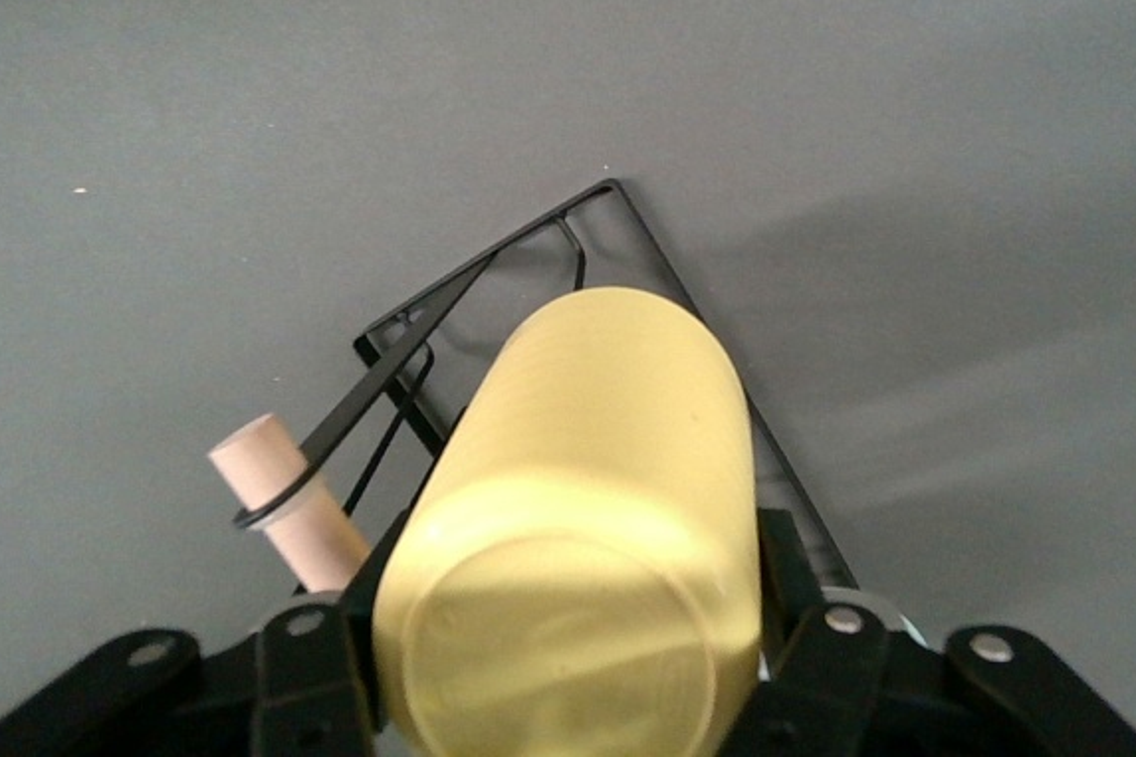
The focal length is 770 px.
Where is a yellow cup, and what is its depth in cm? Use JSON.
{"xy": [583, 480], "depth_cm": 11.1}
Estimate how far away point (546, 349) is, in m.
0.159
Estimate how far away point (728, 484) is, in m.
0.129
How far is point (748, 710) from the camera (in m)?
0.088
